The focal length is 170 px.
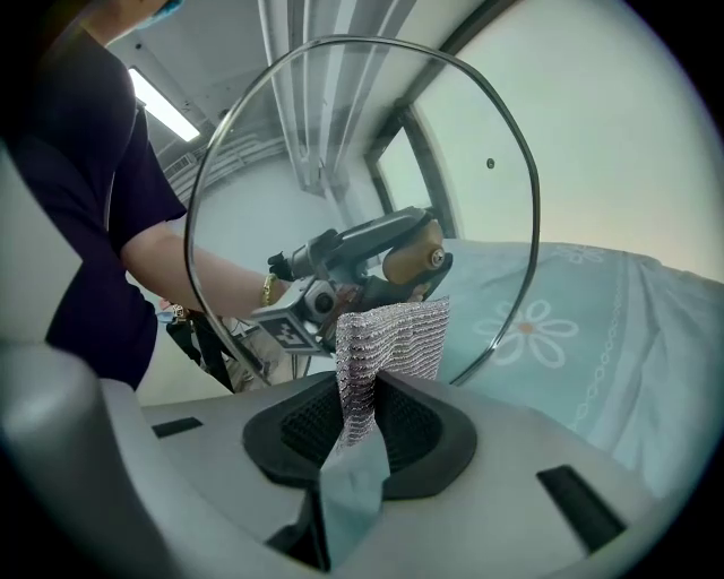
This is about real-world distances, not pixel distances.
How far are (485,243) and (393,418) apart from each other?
0.74 metres

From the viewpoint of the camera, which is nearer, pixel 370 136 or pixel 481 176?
pixel 481 176

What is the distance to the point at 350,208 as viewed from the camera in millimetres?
2432

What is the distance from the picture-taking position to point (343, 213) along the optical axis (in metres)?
2.60

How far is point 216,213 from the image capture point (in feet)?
7.70

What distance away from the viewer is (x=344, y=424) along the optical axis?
3.69 inches

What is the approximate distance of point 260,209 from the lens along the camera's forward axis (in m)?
2.52

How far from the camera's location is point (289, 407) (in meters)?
0.06

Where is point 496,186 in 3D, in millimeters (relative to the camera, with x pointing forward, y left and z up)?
(705, -742, 554)

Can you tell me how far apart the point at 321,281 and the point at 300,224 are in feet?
9.78

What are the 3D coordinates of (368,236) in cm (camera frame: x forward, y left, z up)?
(14.3, -0.7, 4.3)

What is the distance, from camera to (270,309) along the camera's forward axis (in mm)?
134

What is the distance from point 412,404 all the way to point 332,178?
2.96m

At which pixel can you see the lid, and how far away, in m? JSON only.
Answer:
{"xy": [375, 147], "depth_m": 1.548}

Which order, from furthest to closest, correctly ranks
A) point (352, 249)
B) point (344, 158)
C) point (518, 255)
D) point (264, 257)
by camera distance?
point (264, 257) > point (344, 158) > point (518, 255) > point (352, 249)

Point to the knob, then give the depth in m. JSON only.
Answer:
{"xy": [414, 253], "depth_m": 0.137}

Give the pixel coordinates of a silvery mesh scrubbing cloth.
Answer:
[390, 340]

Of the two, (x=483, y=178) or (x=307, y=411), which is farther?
(x=483, y=178)

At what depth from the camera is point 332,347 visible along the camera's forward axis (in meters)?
0.15

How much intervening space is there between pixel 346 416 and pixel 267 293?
0.516 ft
